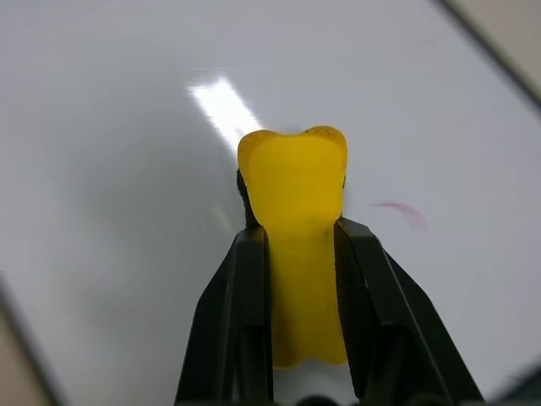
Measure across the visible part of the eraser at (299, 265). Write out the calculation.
Real size ~ 6.4 cm
Endpoints: (291, 134), (306, 359)
Apparent size = sqrt((306 - 291)**2 + (359 - 134)**2) = 225 px
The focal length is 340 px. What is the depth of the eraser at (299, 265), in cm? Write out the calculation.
Distance from the camera = focal length * real size / apparent size = 340 * 6.4 / 225 = 9.7 cm
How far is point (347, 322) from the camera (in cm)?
8.2
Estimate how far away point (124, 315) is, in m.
0.112
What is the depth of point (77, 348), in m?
0.111
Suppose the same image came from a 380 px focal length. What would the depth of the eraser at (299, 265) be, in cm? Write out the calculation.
Distance from the camera = focal length * real size / apparent size = 380 * 6.4 / 225 = 10.8 cm
